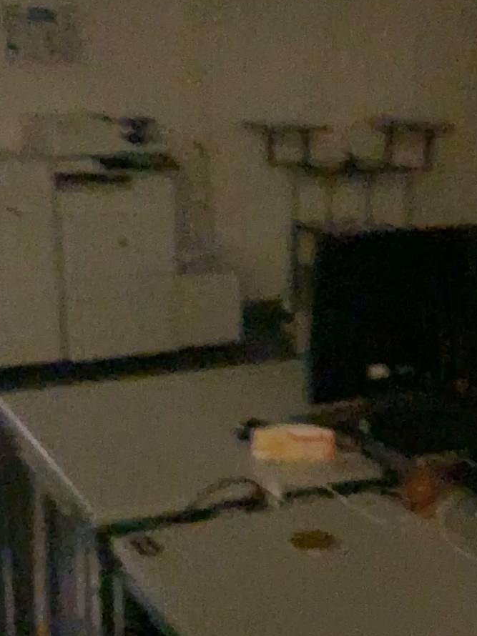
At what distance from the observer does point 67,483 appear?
2.38 m

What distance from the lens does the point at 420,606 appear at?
1.71m

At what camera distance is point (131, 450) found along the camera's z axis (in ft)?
7.96

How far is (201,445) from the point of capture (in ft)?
7.89

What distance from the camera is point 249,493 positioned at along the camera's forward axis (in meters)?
2.16

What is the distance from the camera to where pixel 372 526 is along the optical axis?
200 cm
